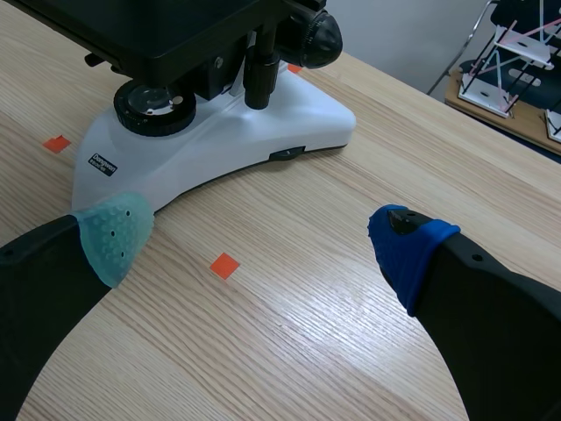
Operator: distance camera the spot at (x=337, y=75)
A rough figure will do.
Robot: The camera sees the spot at (x=337, y=75) at a depth of 50 cm.
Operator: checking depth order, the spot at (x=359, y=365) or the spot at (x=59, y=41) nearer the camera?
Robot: Measured from the camera, the closer of the spot at (x=359, y=365) and the spot at (x=59, y=41) is the spot at (x=359, y=365).
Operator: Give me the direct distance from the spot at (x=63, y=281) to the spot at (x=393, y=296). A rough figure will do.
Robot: The distance from the spot at (x=63, y=281) to the spot at (x=393, y=296) is 29 cm.
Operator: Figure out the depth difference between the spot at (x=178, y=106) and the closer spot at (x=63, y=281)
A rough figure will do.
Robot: From the camera, the spot at (x=178, y=106) is more distant than the spot at (x=63, y=281) by 20 cm.
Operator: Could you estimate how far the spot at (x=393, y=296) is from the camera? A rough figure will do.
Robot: The spot at (x=393, y=296) is at a depth of 32 cm.
